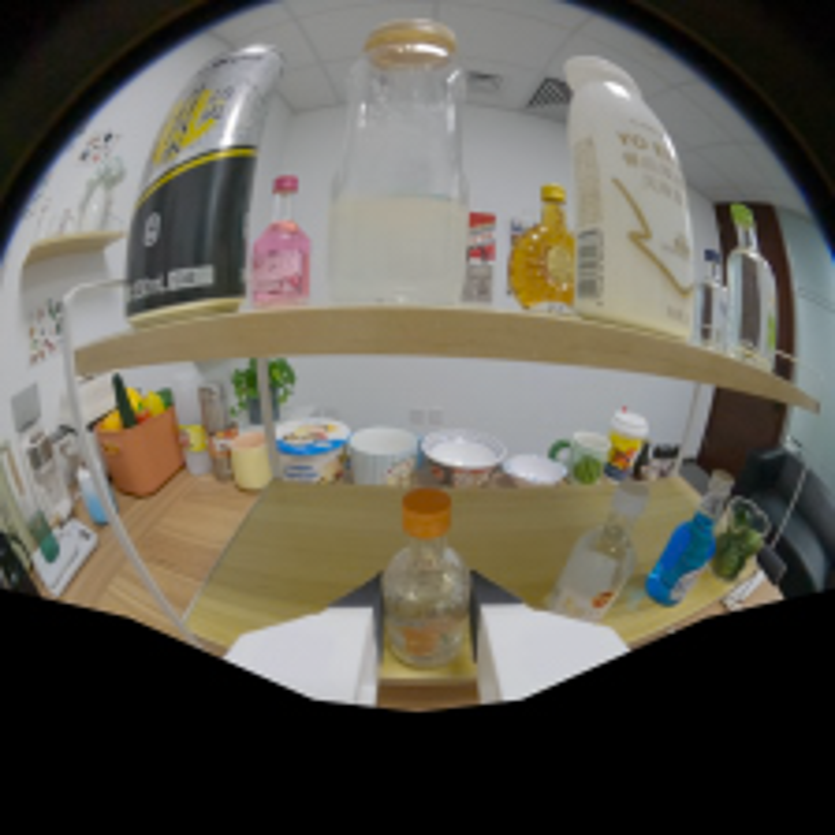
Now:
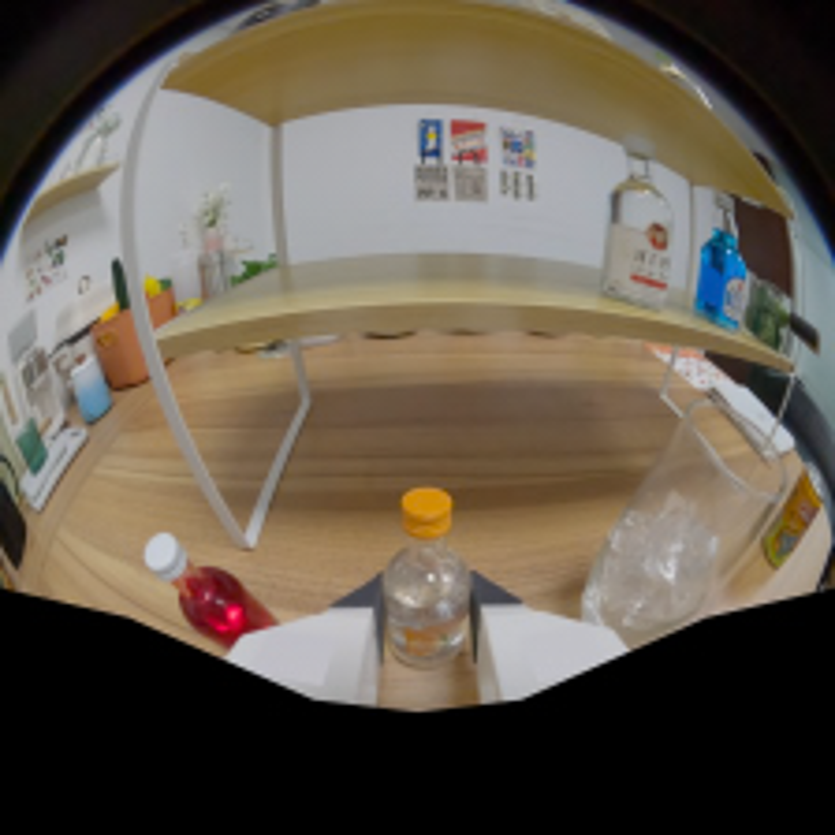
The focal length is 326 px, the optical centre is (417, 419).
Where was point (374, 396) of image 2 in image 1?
hidden
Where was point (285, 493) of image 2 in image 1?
hidden
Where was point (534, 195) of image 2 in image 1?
hidden
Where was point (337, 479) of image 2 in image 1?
hidden
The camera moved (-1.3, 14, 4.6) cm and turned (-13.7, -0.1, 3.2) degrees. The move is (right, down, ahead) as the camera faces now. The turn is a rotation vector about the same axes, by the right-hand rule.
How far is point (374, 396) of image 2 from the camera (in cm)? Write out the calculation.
Same point in image 1: hidden, so can't triangulate
Depth by eye ≈ 36.9 cm
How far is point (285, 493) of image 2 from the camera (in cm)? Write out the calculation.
Same point in image 1: hidden, so can't triangulate
Depth by eye ≈ 24.6 cm
